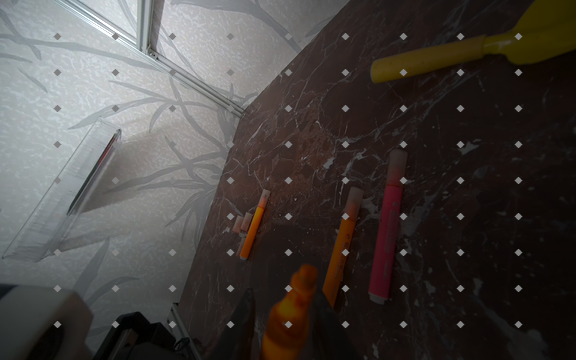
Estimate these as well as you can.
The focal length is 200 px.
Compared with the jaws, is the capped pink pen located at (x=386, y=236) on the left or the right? right
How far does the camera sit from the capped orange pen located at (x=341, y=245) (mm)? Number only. 217
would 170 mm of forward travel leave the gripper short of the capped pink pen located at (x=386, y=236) No
